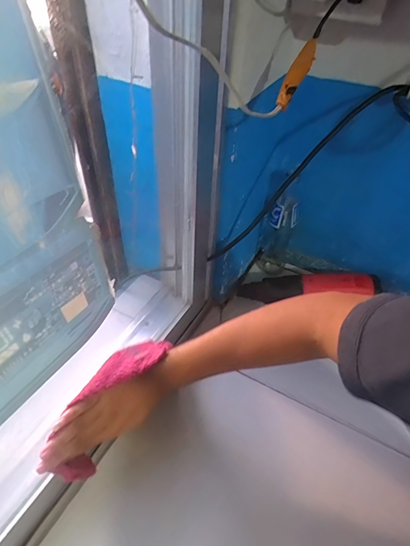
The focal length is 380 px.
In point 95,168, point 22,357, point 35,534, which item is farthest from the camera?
point 95,168

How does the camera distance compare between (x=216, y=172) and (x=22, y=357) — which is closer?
(x=22, y=357)

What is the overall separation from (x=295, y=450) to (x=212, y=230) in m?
0.377

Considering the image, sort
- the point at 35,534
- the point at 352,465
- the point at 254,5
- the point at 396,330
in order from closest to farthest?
the point at 396,330 < the point at 254,5 < the point at 35,534 < the point at 352,465

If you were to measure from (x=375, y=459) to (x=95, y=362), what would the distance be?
19.68 inches

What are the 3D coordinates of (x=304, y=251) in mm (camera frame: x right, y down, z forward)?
(243, -53, 915)

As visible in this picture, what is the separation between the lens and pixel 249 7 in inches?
17.05

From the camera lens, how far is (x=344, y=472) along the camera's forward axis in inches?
22.46

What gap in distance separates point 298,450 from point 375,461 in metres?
0.116

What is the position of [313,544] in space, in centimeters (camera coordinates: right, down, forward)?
(14.3, 36.1, 49.9)

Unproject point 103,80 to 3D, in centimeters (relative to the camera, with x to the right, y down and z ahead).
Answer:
(-15.3, -29.1, 56.7)

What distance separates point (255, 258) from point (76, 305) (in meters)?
0.559

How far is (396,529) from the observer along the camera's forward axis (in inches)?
20.10

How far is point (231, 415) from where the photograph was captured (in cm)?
62.2

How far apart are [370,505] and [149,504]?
0.317m

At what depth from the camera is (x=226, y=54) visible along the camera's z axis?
439mm

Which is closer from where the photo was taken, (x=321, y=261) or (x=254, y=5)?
(x=254, y=5)

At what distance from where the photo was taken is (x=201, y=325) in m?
0.775

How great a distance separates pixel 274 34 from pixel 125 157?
0.960 ft

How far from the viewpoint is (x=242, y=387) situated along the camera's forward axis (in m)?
0.646

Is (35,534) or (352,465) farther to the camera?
(352,465)

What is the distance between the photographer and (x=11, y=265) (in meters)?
0.300

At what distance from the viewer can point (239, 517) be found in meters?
0.535
